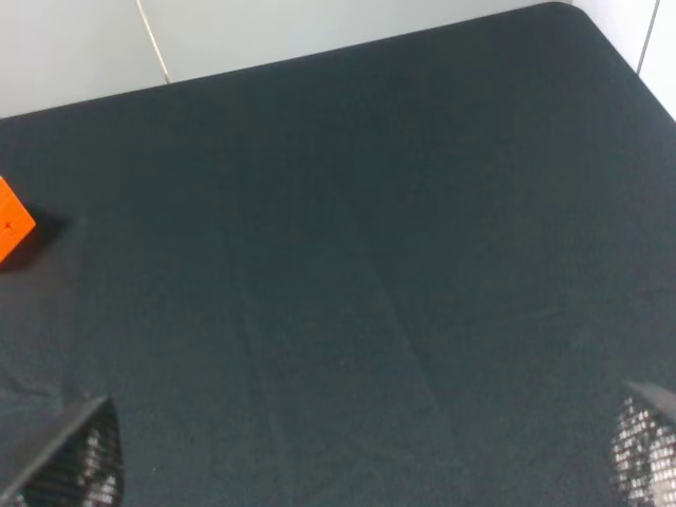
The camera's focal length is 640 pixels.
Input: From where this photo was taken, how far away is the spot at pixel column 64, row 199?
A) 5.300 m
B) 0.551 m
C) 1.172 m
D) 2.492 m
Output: B) 0.551 m
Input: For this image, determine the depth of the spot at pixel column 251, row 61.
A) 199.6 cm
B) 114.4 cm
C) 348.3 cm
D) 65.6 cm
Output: D) 65.6 cm
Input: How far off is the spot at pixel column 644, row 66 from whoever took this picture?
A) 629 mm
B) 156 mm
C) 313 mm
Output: A) 629 mm
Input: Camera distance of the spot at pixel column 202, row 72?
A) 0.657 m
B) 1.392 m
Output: A) 0.657 m
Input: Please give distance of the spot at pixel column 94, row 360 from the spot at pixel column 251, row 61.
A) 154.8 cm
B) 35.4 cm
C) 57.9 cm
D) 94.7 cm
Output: B) 35.4 cm
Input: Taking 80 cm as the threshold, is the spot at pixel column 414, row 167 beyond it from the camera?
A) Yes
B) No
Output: B) No
